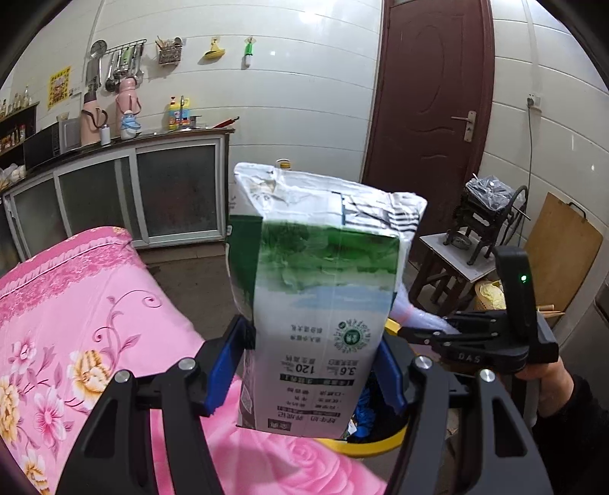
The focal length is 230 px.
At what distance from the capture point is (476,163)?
35.85 inches

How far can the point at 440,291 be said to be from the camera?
1147 mm

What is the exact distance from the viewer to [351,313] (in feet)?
0.292

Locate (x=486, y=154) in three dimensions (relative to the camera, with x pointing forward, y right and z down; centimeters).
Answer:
(84.3, 93.6, -53.7)

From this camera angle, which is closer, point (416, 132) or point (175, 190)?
point (175, 190)

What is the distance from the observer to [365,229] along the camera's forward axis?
3.36 inches

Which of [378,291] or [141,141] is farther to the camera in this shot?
[141,141]

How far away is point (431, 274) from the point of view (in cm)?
111.4

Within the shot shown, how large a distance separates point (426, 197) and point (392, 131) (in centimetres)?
60.6

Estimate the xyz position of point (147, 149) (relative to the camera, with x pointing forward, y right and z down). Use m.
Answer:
(0.869, -0.780, -0.539)

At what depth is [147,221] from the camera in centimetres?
108.3

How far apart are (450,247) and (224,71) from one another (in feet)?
5.703

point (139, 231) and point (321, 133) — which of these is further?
point (321, 133)

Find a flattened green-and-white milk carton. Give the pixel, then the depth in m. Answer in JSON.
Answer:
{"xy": [324, 297], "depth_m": 0.089}

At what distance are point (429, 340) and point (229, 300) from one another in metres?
1.014

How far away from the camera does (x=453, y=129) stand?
0.989 meters

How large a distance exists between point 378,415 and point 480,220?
86.7 centimetres

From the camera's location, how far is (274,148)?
1.628m
